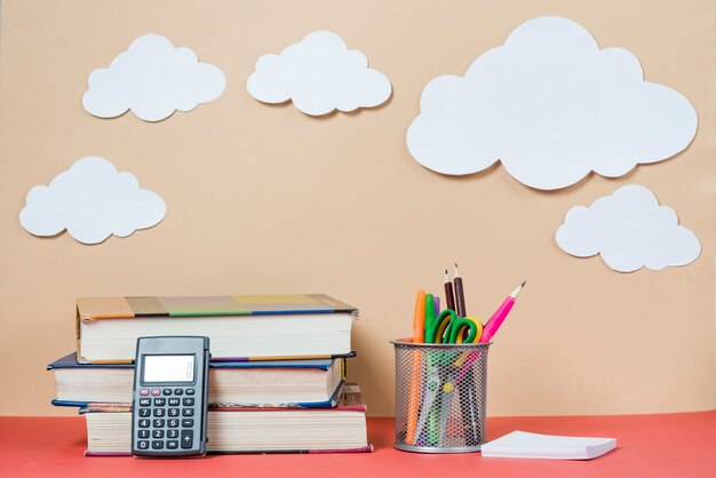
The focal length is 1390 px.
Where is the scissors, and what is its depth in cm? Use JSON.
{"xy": [437, 363], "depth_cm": 128.1}
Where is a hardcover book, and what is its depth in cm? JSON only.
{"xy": [221, 382], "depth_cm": 125.9}
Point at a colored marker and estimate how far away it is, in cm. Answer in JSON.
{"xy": [415, 367], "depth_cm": 129.0}
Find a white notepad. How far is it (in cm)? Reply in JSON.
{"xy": [547, 446], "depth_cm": 125.0}
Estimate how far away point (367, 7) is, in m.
1.50
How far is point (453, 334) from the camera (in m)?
1.29
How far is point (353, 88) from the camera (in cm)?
148.9
